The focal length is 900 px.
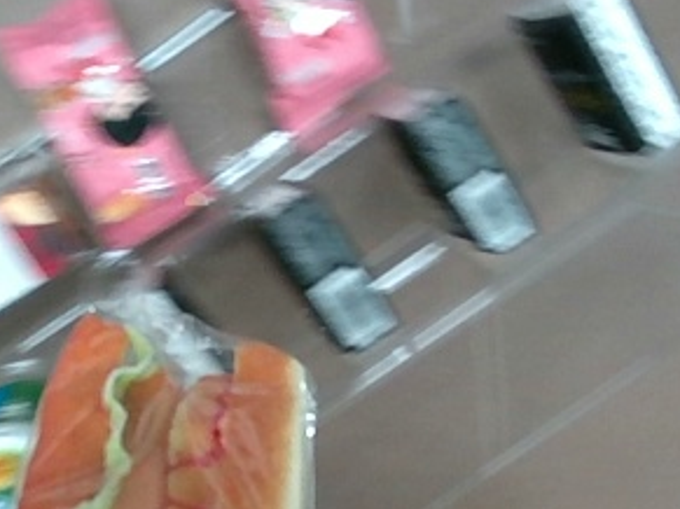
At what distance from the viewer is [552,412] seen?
586mm

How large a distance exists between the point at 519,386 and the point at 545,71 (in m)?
0.22

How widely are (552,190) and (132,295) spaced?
0.28 meters

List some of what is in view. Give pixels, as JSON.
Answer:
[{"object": "clear acrylic display steps", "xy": [440, 316]}]

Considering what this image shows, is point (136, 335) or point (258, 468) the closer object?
point (258, 468)

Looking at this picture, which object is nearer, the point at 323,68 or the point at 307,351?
the point at 323,68

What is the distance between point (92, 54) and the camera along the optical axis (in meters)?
0.42

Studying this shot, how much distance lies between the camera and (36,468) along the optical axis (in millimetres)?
148

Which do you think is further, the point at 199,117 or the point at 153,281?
the point at 199,117

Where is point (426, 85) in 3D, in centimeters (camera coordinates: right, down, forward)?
(4.7, -9.5, 53.2)

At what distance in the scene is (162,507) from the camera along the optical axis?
0.14 meters

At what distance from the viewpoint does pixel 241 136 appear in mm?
510

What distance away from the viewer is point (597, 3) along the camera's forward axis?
1.302ft

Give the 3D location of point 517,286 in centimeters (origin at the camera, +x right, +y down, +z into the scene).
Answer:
(10.6, 2.0, 56.6)

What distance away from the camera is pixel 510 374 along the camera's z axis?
57.5 centimetres

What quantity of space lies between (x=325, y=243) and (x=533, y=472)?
284 mm

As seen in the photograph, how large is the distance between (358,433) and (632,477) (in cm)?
18.9

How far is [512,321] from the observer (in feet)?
1.87
